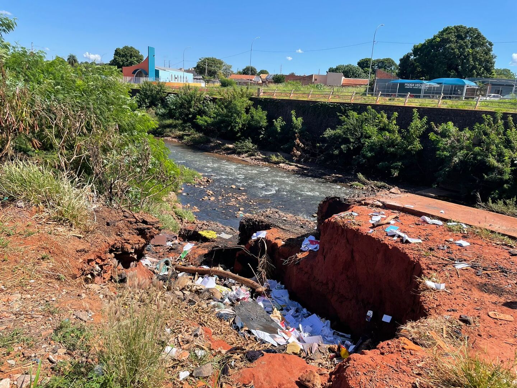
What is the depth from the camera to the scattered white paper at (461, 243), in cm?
562.5
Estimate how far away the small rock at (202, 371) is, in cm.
363.1
